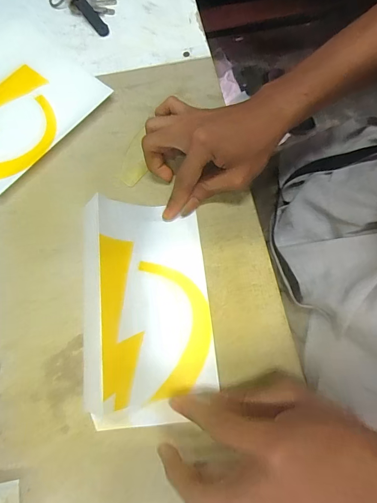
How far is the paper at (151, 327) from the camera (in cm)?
29.9
